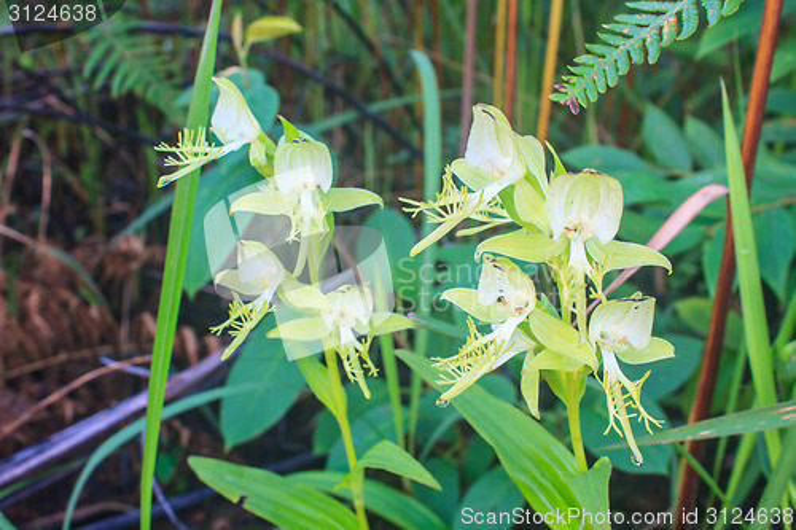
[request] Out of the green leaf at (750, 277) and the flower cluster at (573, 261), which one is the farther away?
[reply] The green leaf.
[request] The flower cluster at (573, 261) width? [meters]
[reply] 0.053 meters.
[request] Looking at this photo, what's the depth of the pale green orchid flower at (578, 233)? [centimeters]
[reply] 17.7 centimeters.
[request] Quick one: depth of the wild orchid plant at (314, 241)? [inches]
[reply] 8.0 inches.
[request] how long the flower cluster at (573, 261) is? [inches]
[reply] 3.3 inches.
